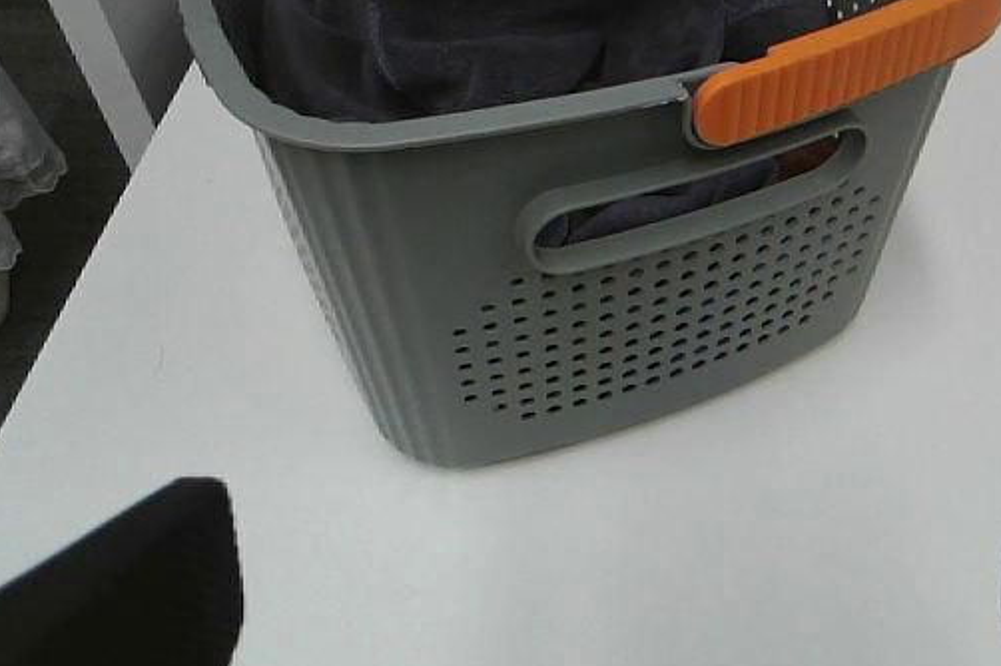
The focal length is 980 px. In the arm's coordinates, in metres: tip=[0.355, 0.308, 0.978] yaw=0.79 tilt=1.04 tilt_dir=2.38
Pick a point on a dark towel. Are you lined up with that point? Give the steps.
Dark towel: pixel (499, 12)
Where the gripper would land, going straight down: below the image
Error right in the image ≈ -0.057 m
Error up in the image ≈ 0.321 m
Image right, in the arm's axes = (cos(yaw), sin(yaw)) = (cos(0.79), sin(0.79)) = (0.704, 0.710)
Image up, in the arm's axes = (-sin(yaw), cos(yaw)) = (-0.710, 0.704)
Move = error right × image right + error up × image up = -0.057 × (0.704, 0.710) + 0.321 × (-0.710, 0.704) = (-0.268, 0.186) m
Goal = tip + move = (0.355, 0.308) + (-0.268, 0.186) = (0.087, 0.494) m
Distance to move = √((-0.268)² + 0.186²) = 0.326 m
Lined up (within 0.02 m)? 0.326 ≥ 0.02, so no
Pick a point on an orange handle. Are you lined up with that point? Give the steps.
Orange handle: pixel (888, 40)
Where the gripper would land, going straight down: below the image
Error right in the image ≈ 0.077 m
Error up in the image ≈ 0.188 m
Image right, in the arm's axes = (cos(yaw), sin(yaw)) = (cos(0.79), sin(0.79)) = (0.704, 0.710)
Image up, in the arm's axes = (-sin(yaw), cos(yaw)) = (-0.710, 0.704)
Move = error right × image right + error up × image up = 0.077 × (0.704, 0.710) + 0.188 × (-0.710, 0.704) = (-0.079, 0.187) m
Goal = tip + move = (0.355, 0.308) + (-0.079, 0.187) = (0.276, 0.495) m
Distance to move = √((-0.079)² + 0.187²) = 0.203 m
Lined up (within 0.02 m)? 0.203 ≥ 0.02, so no
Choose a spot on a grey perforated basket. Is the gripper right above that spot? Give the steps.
Grey perforated basket: pixel (649, 310)
Where the gripper would land, going straight down: below the image
Error right in the image ≈ 0.009 m
Error up in the image ≈ 0.164 m
Image right, in the arm's axes = (cos(yaw), sin(yaw)) = (cos(0.79), sin(0.79)) = (0.704, 0.710)
Image up, in the arm's axes = (-sin(yaw), cos(yaw)) = (-0.710, 0.704)
Move = error right × image right + error up × image up = 0.009 × (0.704, 0.710) + 0.164 × (-0.710, 0.704) = (-0.110, 0.122) m
Goal = tip + move = (0.355, 0.308) + (-0.110, 0.122) = (0.245, 0.430) m
Distance to move = √((-0.110)² + 0.122²) = 0.164 m
Lined up (within 0.02 m)? 0.164 ≥ 0.02, so no
